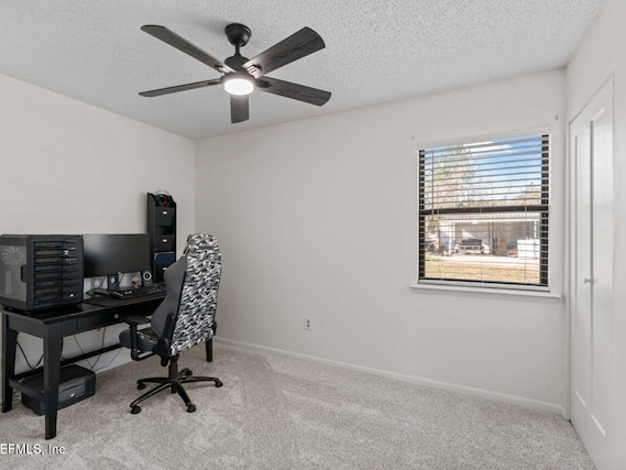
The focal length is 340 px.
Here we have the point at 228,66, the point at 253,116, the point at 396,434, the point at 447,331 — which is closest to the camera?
the point at 228,66

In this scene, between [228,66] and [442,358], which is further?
[442,358]

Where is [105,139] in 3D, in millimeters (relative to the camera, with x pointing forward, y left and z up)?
(3198, 2023, 929)

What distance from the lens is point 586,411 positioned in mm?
2110

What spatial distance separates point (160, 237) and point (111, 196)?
0.64m

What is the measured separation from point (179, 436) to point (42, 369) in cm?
146

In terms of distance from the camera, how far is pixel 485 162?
2.80 metres

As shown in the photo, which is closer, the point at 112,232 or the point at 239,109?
the point at 239,109

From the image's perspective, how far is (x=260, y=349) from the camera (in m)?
3.74

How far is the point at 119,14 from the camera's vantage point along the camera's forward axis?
1.80 meters

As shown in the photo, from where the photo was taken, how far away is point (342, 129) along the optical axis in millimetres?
3309

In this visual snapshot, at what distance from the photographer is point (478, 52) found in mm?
2272

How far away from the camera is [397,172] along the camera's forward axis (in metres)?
3.06

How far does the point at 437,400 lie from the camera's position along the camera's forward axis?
8.89 feet

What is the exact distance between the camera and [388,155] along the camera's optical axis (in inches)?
122

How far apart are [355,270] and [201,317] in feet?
4.79

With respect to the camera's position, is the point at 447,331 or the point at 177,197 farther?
the point at 177,197

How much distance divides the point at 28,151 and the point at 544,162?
4033mm

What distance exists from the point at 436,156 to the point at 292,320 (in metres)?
2.13

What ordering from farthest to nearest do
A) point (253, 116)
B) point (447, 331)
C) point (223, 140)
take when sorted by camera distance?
point (223, 140) > point (253, 116) > point (447, 331)

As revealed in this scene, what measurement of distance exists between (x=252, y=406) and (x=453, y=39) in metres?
2.85

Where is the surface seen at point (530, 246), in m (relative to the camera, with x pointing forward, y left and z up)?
(2.67, -1.66, -0.08)

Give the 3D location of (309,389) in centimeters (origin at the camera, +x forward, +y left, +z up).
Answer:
(285, 3, -130)
